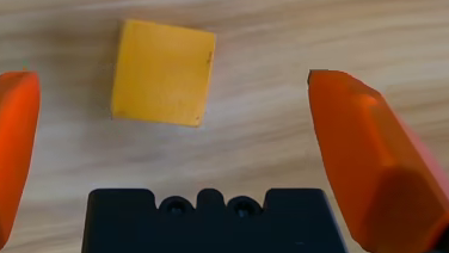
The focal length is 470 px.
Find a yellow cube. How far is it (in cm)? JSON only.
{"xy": [165, 60], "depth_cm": 19.0}
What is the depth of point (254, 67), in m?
0.24
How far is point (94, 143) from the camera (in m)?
0.23
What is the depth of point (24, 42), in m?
0.22
